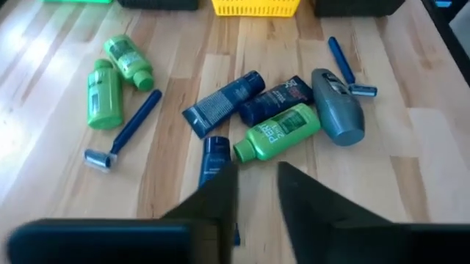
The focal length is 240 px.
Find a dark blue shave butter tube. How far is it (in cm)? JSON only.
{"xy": [213, 110], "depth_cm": 28.7}
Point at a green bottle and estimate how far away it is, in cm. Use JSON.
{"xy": [276, 134], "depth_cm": 25.8}
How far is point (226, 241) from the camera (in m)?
0.072
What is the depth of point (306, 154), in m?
0.273
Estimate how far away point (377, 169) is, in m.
0.264
